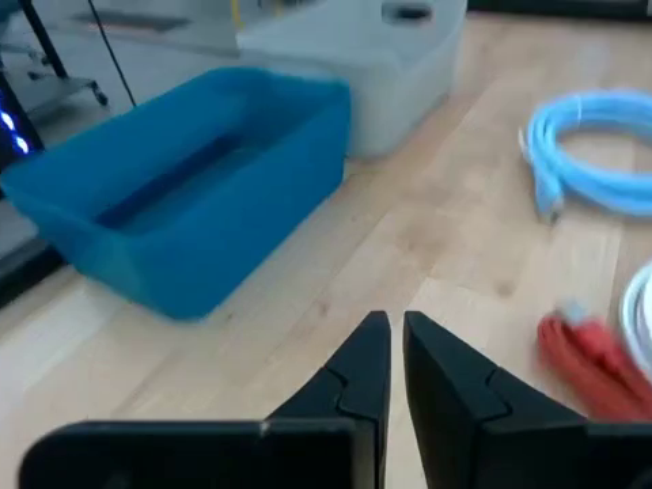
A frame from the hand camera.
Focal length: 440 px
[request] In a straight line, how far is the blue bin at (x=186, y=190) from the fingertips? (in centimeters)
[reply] approx 26.5 cm
